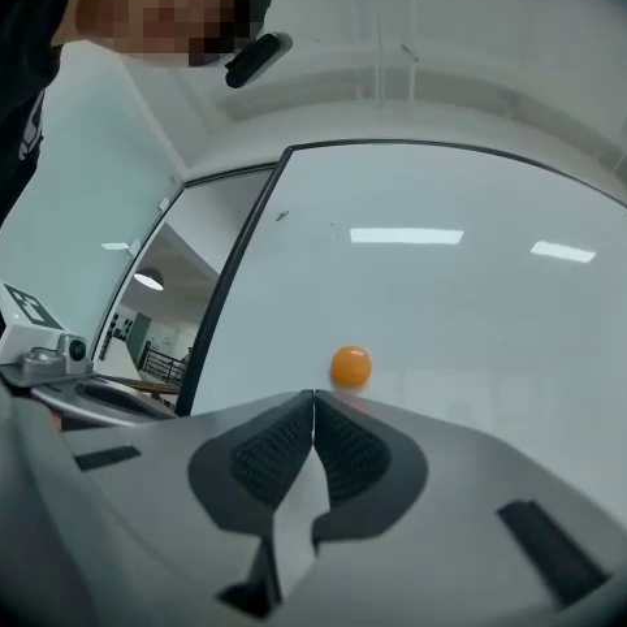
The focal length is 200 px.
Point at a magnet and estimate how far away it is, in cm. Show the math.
Pixel: (350, 367)
Endpoints: (331, 366), (371, 366)
Span in pixels = 371 - 331 = 40 px
Real span ≈ 3.0 cm
Distance from the camera = focal length · real span / span in pixels = 200 · 3.0 / 40 = 15.0 cm
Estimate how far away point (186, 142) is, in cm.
126.5
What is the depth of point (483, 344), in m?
0.131
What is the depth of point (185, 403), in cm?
15.1
